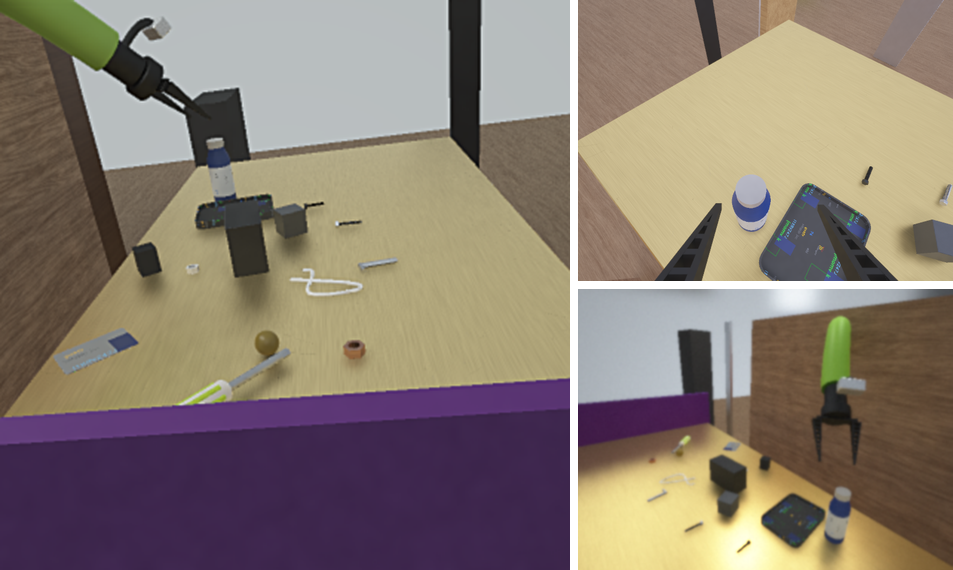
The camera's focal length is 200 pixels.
Input: The tray located at x=808, y=240: how much farther than the bottle located at x=751, y=203 (cm)? Round it. Leave out the unit.
Output: 9
Input: Note to self: check how much farther the point at x=886, y=61 is from the camera than the bolt located at x=867, y=175. Answer in cm. Round it. Leave out the unit.
Output: 155
Input: does the cube located at x=934, y=240 sit further than 41 cm away from the lens
Output: No
Input: How far away from the viewer does the point at x=660, y=254 sit (cm)? Round it. Leave out the unit.
Output: 26
Input: Work out how far the point at x=902, y=31 is from the camera's viewpoint. Answer in cm. Round it. Leave out the unit.
Output: 165
Input: The cube located at x=934, y=240 from the bottle located at x=751, y=203, distance (cm)? Round it. Leave out the unit.
Output: 25
Input: Range to the point at x=926, y=45 (cm)? Round it. Leave out the unit.
Output: 209
Input: Find out if the point at x=580, y=63 is farther than 360 cm from the camera
Output: No
